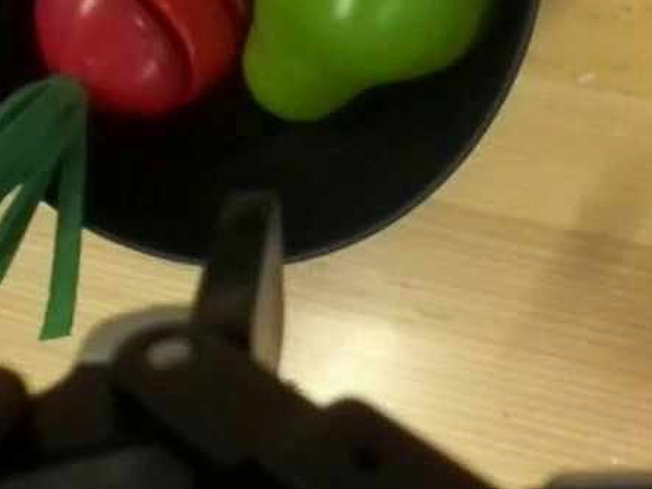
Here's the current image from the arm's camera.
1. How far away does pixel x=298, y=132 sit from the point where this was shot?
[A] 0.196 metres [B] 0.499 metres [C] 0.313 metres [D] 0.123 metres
[C]
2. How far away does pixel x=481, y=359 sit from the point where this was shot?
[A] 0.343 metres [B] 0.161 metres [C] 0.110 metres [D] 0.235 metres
[A]
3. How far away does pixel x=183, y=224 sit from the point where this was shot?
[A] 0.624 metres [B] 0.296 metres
[B]
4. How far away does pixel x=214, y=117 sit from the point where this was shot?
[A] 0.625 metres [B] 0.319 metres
[B]
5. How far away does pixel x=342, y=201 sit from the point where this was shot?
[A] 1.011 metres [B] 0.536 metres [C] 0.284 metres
[C]
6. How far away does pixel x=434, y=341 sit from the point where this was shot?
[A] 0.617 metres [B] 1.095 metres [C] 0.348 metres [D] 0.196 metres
[C]
